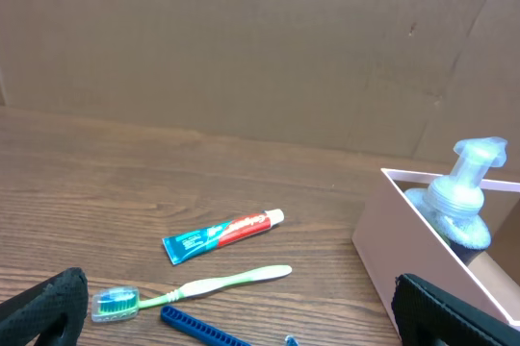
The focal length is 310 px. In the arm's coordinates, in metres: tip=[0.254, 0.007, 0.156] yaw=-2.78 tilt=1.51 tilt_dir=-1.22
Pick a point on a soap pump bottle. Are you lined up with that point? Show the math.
Soap pump bottle: pixel (448, 203)
Where the gripper would land if lowered vertically: below the image
Gap right in the image ~ 0.190 m
Gap up in the image ~ 0.158 m
Image right, in the arm's axes = (cos(yaw), sin(yaw)) = (cos(-2.78), sin(-2.78)) = (-0.935, -0.354)
Image up, in the arm's axes = (-sin(yaw), cos(yaw)) = (0.354, -0.935)
Move = gap right * image right + gap up * image up = 0.190 * (-0.935, -0.354) + 0.158 * (0.354, -0.935) = (-0.122, -0.215) m
Goal = tip + move = (0.254, 0.007) + (-0.122, -0.215) = (0.132, -0.208) m
Distance to move = sqrt((-0.122)**2 + (-0.215)**2) = 0.247 m
Lined up (within 0.02 m)? 0.247 >= 0.02, so no
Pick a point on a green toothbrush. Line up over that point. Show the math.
Green toothbrush: pixel (117, 303)
Where the gripper would land if lowered vertically: below the image
Gap right in the image ~ -0.078 m
Gap up in the image ~ 0.099 m
Image right, in the arm's axes = (cos(yaw), sin(yaw)) = (cos(-2.78), sin(-2.78)) = (-0.935, -0.354)
Image up, in the arm's axes = (-sin(yaw), cos(yaw)) = (0.354, -0.935)
Move = gap right * image right + gap up * image up = -0.078 * (-0.935, -0.354) + 0.099 * (0.354, -0.935) = (0.108, -0.065) m
Goal = tip + move = (0.254, 0.007) + (0.108, -0.065) = (0.362, -0.058) m
Distance to move = sqrt(0.108**2 + (-0.065)**2) = 0.126 m
Lined up to begin with (within 0.02 m)? 0.126 >= 0.02, so no
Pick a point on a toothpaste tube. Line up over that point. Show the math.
Toothpaste tube: pixel (197, 241)
Where the gripper would land if lowered vertically: below the image
Gap right in the image ~ -0.024 m
Gap up in the image ~ 0.188 m
Image right, in the arm's axes = (cos(yaw), sin(yaw)) = (cos(-2.78), sin(-2.78)) = (-0.935, -0.354)
Image up, in the arm's axes = (-sin(yaw), cos(yaw)) = (0.354, -0.935)
Move = gap right * image right + gap up * image up = -0.024 * (-0.935, -0.354) + 0.188 * (0.354, -0.935) = (0.089, -0.167) m
Goal = tip + move = (0.254, 0.007) + (0.089, -0.167) = (0.343, -0.160) m
Distance to move = sqrt(0.089**2 + (-0.167)**2) = 0.189 m
Lined up to begin with (within 0.02 m)? 0.189 >= 0.02, so no
